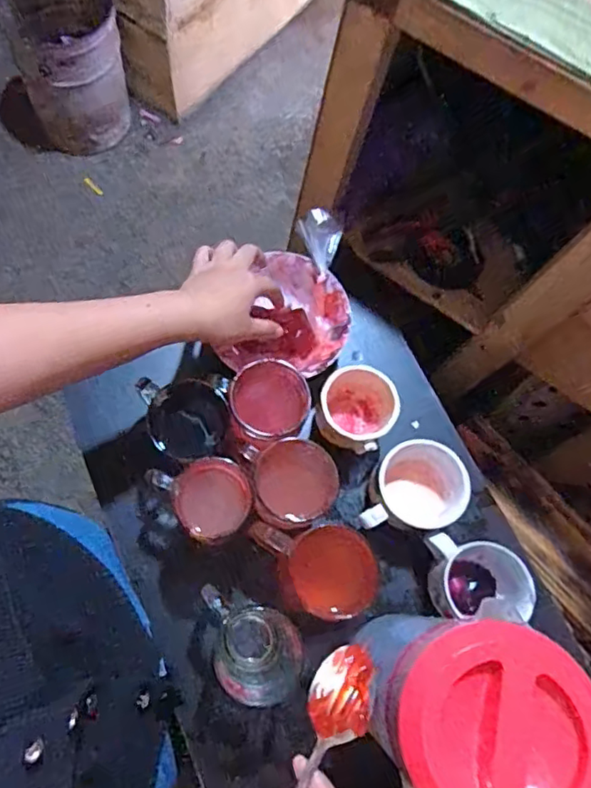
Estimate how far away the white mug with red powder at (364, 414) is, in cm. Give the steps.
Endpoints: (358, 365), (358, 453)
Real size: about 9.5 cm
Apparent size = 453 - 365 = 88 px
Focal length: about 570 px
Distance from the camera = focal length * real size / apparent size = 570 * 9.5 / 88 = 61.5 cm
